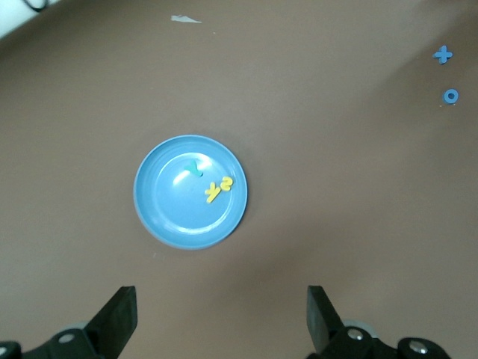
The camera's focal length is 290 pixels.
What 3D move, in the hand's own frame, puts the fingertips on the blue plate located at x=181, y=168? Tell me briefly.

The move is 3.8 in left, 2.2 in up and 14.2 in forward.

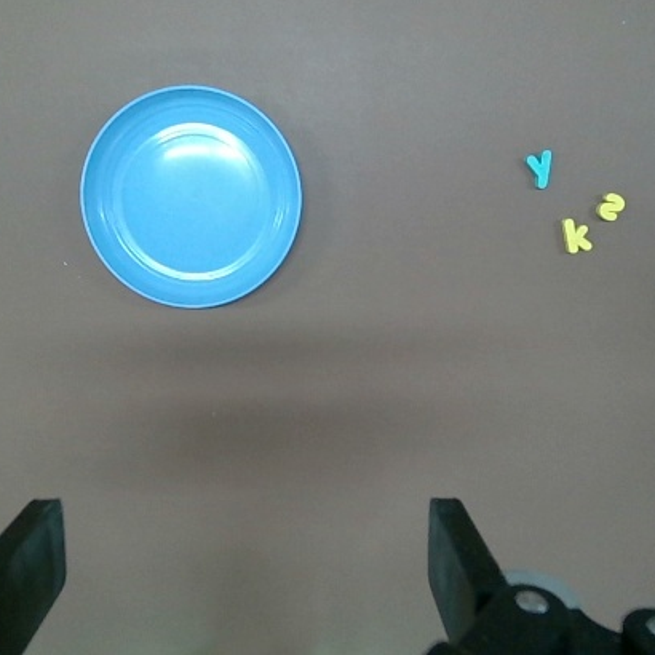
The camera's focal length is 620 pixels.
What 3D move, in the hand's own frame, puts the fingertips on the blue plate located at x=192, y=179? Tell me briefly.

The move is 3.1 in left, 4.6 in up and 16.4 in forward.

